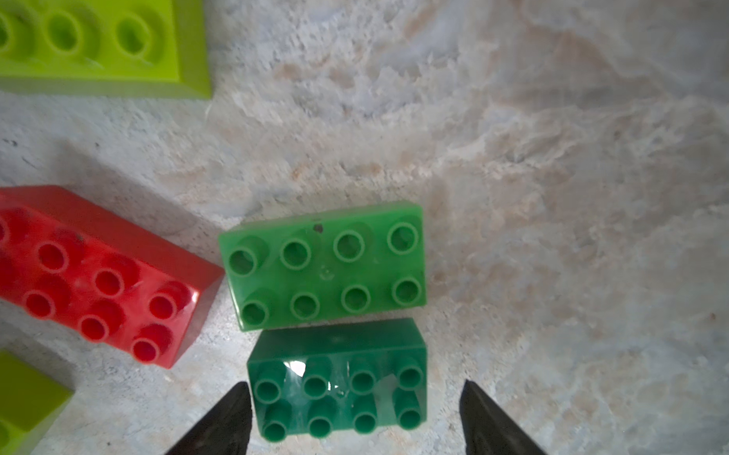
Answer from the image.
**Question:** Locate a red brick with one point.
**Answer:** (x=97, y=275)

**Question:** Give the pixel coordinates of the dark green brick.
**Answer:** (x=337, y=384)

**Question:** what is distance between the spot at (x=209, y=101) and the spot at (x=532, y=29)
**Answer:** 118 millimeters

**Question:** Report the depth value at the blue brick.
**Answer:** There isn't a blue brick in this view.

